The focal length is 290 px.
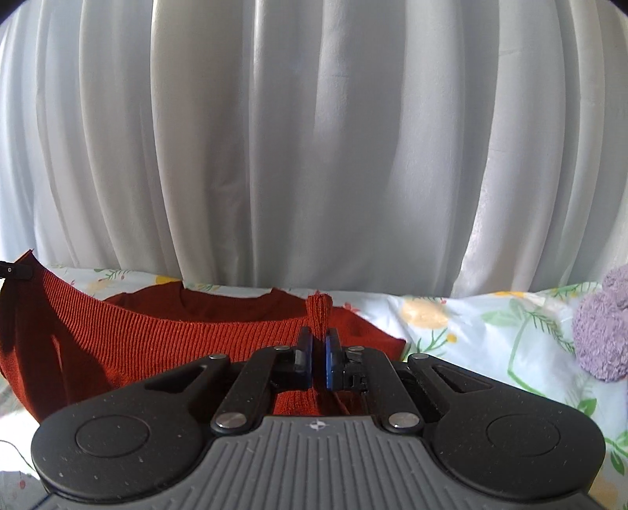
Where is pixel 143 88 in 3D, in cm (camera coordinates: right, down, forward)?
(-28.7, -30.1, 36.6)

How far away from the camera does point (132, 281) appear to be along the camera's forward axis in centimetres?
50.0

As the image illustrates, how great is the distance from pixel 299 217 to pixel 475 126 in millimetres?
298

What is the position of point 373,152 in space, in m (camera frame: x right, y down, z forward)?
(0.083, -0.159, 0.384)

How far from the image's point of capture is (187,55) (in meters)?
0.319

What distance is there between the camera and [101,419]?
0.047 m

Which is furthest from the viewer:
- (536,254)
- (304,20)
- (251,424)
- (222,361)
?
(536,254)

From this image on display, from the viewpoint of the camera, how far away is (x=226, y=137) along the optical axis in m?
0.400

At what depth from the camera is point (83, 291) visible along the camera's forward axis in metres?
0.469

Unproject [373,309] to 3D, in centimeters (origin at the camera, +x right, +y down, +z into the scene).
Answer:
(7.9, 5.7, 38.8)

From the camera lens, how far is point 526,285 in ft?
1.360

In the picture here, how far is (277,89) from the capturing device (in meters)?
0.350

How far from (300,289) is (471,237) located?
0.287 m

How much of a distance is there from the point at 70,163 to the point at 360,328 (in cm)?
66.9

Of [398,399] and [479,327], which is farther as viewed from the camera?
[479,327]

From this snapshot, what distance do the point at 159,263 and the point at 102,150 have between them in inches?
10.15

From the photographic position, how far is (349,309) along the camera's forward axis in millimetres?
394

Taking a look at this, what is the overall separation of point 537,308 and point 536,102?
28.8 cm

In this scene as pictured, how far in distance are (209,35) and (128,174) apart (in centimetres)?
28.8

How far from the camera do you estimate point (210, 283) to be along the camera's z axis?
1.726ft

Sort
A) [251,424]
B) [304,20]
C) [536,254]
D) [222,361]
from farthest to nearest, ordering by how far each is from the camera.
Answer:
1. [536,254]
2. [304,20]
3. [222,361]
4. [251,424]

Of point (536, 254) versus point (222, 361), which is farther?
point (536, 254)

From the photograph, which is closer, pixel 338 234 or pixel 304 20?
pixel 304 20
